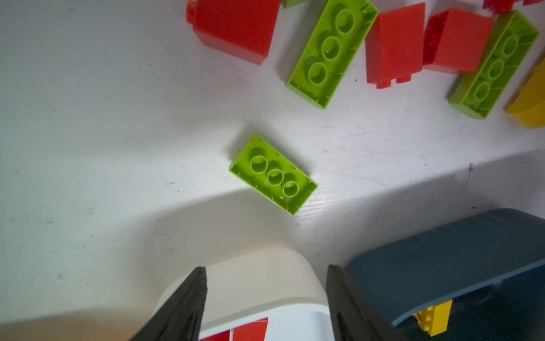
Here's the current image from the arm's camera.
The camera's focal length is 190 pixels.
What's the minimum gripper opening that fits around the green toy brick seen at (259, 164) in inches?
1.2 in.
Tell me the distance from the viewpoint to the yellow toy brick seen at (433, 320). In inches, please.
7.8 in.
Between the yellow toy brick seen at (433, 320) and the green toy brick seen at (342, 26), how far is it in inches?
10.8 in.
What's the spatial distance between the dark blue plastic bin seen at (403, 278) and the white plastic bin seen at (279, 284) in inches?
4.2 in.
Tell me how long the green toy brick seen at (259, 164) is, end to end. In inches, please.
2.5 in.
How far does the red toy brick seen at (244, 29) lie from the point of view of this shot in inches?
3.8 in.
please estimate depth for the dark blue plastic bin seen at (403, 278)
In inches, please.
6.2 in.
